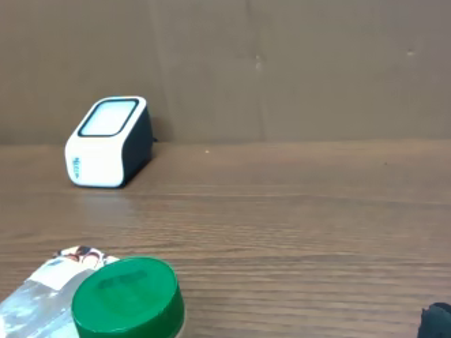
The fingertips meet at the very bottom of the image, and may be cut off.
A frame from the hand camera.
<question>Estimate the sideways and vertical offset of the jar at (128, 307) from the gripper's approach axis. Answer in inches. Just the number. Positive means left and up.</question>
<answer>1.8, -4.4</answer>
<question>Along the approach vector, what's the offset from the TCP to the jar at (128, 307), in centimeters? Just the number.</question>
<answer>12.5</answer>
